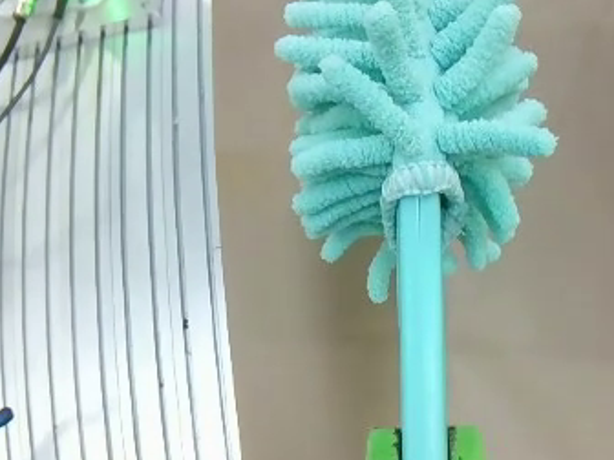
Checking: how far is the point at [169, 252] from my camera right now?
25.6 inches
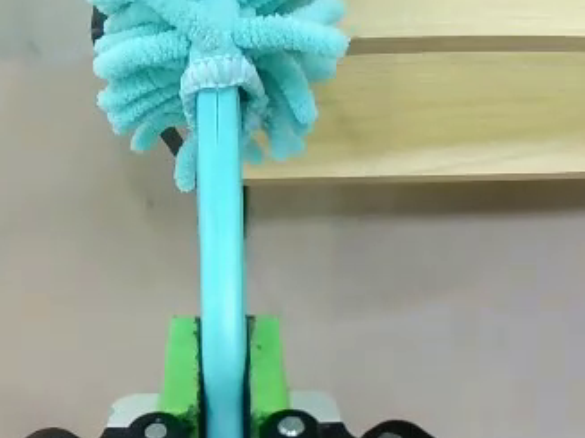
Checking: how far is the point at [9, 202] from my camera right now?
24.5 inches
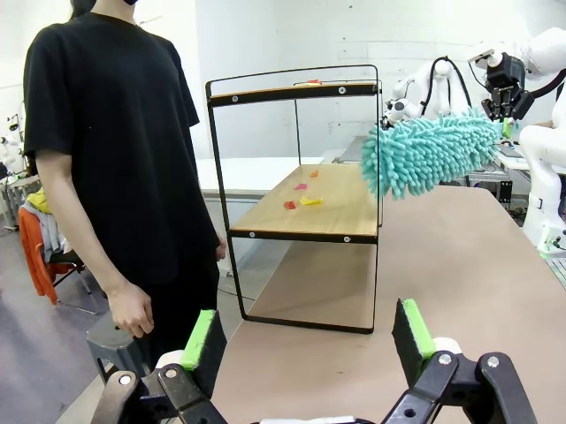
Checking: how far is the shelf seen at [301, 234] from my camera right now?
16.0 inches
